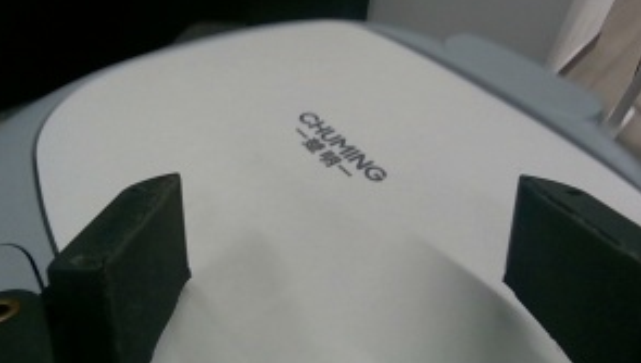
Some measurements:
<question>How far into the scene is the lid at <335, 159>, counting from the camera?</question>
<answer>5.6 in</answer>
<question>So how far is the surface at <79, 181> from the lid at <335, 159>?</question>
<answer>2.8 in</answer>
<question>Next: depth of the surface at <305, 51> minus depth of the surface at <296, 268>.</question>
<answer>2.9 in</answer>
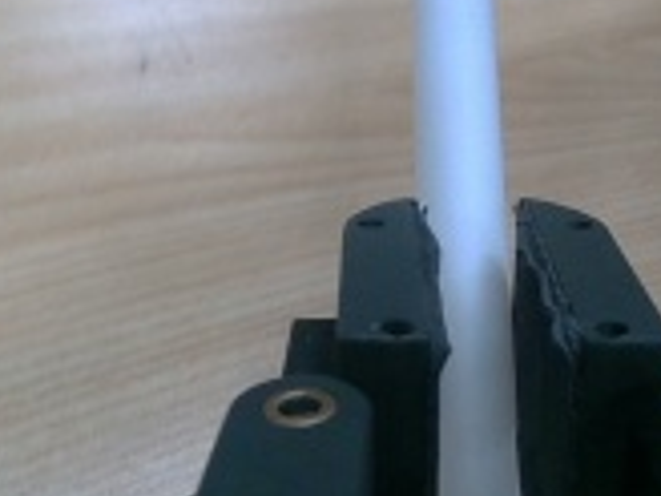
<question>How far into the scene is the rod at <457, 110>, counting from the camera?</question>
<answer>5.4 in</answer>
<question>So how far is the surface at <288, 175> from the rod at <457, 110>?</question>
<answer>3.0 in</answer>
<question>Next: depth of the surface at <90, 256> minus depth of the surface at <316, 389>.</question>
<answer>4.3 in</answer>
